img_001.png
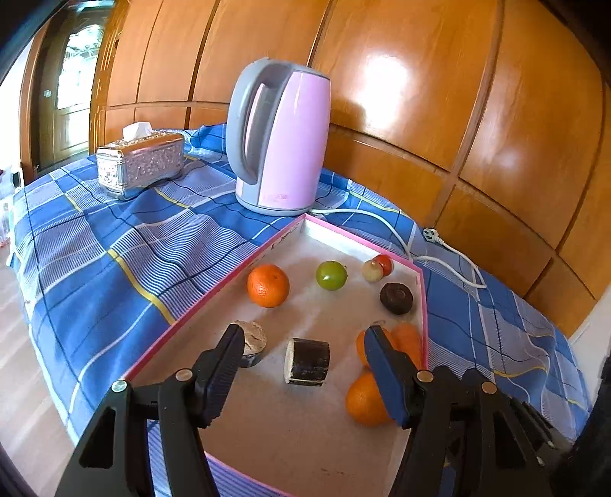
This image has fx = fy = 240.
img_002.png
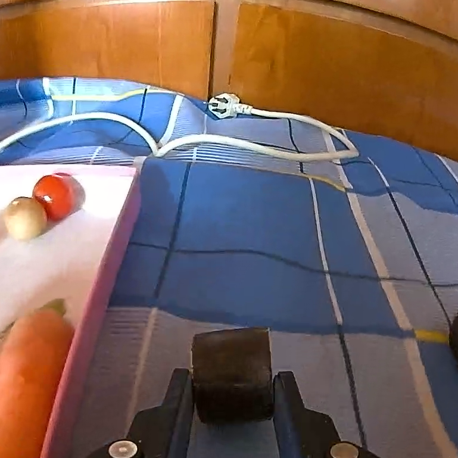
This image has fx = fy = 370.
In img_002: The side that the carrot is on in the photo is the left.
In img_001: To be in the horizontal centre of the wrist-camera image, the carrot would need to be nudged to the left.
